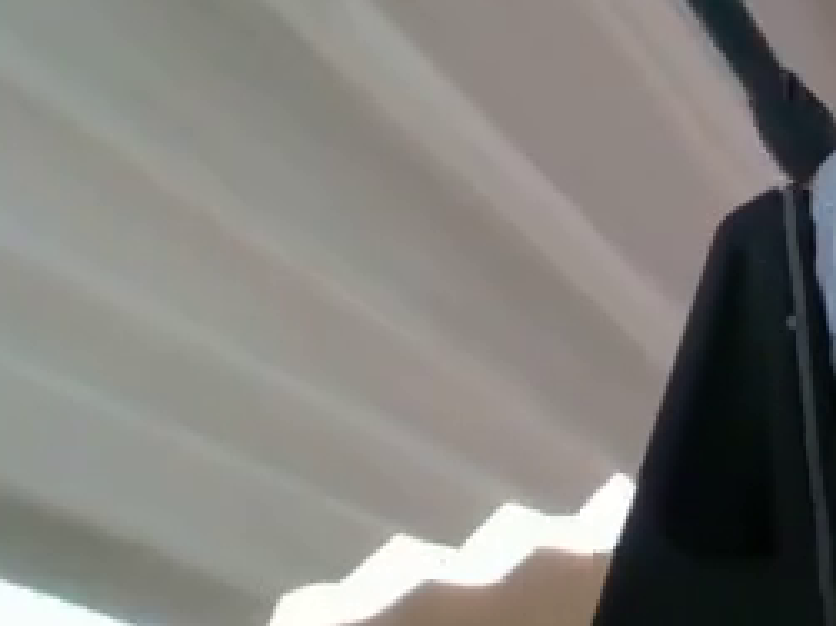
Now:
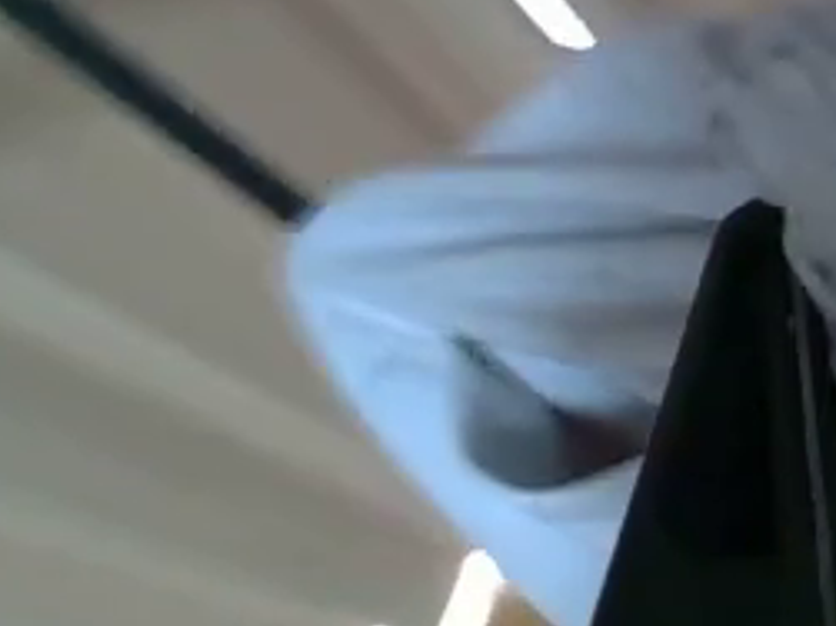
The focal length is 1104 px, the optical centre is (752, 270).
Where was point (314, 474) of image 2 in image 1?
[619, 324]
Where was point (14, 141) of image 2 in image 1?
out of view
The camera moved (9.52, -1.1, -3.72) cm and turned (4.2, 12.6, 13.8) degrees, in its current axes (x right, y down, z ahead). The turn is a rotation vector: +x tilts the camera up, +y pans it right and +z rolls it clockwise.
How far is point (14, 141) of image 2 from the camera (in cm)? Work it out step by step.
In image 1: out of view, so can't triangulate
Depth by eye ≈ 76.0 cm
